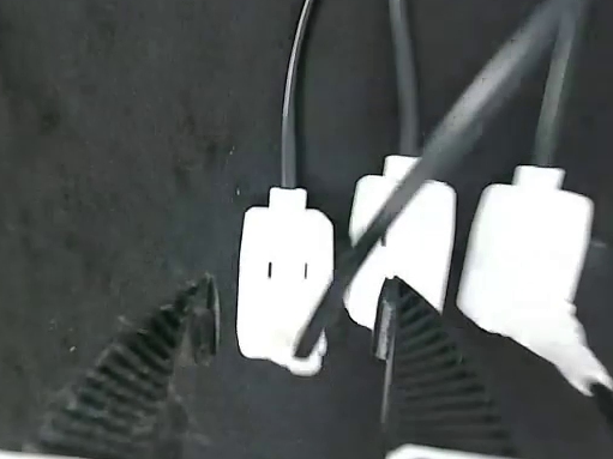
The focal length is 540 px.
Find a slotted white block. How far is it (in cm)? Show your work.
Pixel: (284, 269)
Endpoints: (277, 363), (292, 190)
Span in pixels = √((292 - 277)² + (363 - 190)²) = 174 px
Physical span ≈ 6.0 cm
Distance from the camera = focal length × physical span / span in pixels = 540 × 6.0 / 174 = 18.6 cm
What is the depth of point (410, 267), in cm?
18.3
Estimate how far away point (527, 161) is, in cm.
19.7
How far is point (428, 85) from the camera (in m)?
0.187
